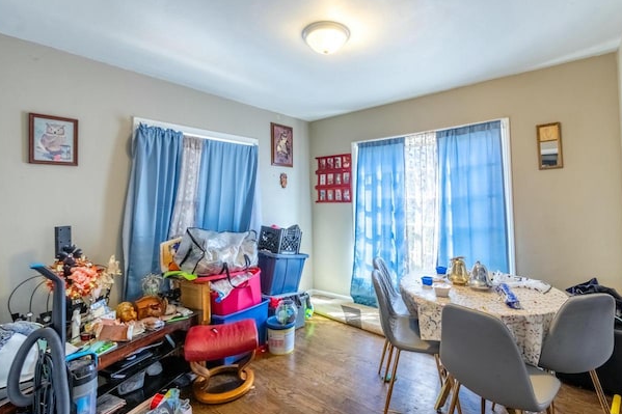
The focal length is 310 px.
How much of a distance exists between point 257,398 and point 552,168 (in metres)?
2.95

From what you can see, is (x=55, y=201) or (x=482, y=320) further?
(x=55, y=201)

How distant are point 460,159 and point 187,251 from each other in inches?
105

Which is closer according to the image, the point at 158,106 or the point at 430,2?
the point at 430,2

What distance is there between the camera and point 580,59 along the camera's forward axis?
246 cm

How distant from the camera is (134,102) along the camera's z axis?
2.65m

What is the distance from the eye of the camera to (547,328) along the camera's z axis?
5.15 ft

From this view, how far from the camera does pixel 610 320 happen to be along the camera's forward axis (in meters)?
1.48

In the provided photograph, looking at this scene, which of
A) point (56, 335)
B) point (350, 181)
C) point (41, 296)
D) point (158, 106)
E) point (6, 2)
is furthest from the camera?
point (350, 181)

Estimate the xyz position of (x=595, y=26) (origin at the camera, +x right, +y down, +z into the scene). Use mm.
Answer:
(1869, -1186, 2007)

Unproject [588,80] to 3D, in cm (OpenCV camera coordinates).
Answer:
(221, -101, 244)

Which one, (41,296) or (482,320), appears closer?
(482,320)

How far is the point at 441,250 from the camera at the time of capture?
124 inches

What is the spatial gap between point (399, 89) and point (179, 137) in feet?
7.13

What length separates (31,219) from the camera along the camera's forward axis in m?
2.14

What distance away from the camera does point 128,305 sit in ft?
7.36

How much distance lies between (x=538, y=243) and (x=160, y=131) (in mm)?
3413

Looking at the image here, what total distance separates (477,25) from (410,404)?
249cm

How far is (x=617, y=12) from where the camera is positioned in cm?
187

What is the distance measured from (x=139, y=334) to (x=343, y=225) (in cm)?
257

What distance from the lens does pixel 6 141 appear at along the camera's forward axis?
6.75ft

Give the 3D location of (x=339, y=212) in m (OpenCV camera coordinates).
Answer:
(0.37, 0.07, 4.06)

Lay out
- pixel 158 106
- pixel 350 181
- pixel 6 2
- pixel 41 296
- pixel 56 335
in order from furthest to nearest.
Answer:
pixel 350 181, pixel 158 106, pixel 41 296, pixel 6 2, pixel 56 335
